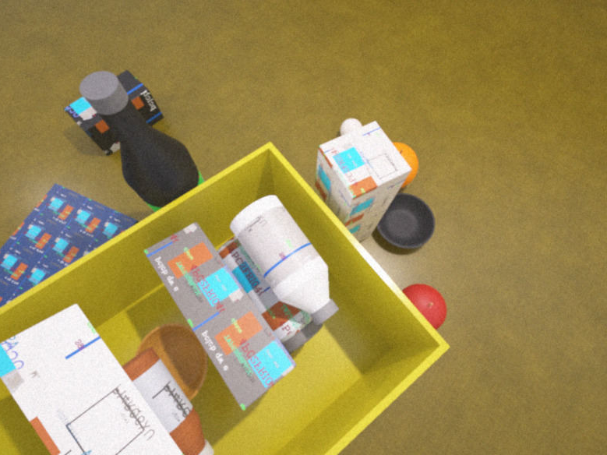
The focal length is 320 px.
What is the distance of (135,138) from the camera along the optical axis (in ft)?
0.986

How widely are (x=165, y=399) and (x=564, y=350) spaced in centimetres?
54.5

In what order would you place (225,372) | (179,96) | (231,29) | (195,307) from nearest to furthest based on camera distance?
(225,372)
(195,307)
(179,96)
(231,29)

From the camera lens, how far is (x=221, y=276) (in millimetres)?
339

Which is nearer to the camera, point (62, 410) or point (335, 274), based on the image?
point (62, 410)

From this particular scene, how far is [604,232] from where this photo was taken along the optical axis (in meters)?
0.549

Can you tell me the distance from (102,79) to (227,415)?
0.417m

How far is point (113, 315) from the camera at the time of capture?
18.67 inches

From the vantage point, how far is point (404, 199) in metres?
0.544

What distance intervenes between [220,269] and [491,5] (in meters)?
0.871

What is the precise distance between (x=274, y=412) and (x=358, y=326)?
166 millimetres

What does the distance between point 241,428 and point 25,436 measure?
234 mm

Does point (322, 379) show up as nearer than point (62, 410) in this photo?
No

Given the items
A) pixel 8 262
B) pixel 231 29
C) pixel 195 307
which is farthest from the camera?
pixel 231 29

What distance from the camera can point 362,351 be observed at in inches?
18.44

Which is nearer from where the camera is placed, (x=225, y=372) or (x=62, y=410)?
(x=62, y=410)

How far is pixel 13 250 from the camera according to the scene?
0.504m

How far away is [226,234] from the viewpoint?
50.8cm

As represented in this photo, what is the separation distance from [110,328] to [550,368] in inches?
25.32

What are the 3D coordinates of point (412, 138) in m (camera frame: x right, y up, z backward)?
(0.206, 0.168, -0.612)

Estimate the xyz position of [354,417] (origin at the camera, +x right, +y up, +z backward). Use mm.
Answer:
(50, -183, -312)

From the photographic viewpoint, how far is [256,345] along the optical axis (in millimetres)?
315

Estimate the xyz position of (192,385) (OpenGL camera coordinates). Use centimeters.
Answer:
(-13.2, -18.7, -38.1)
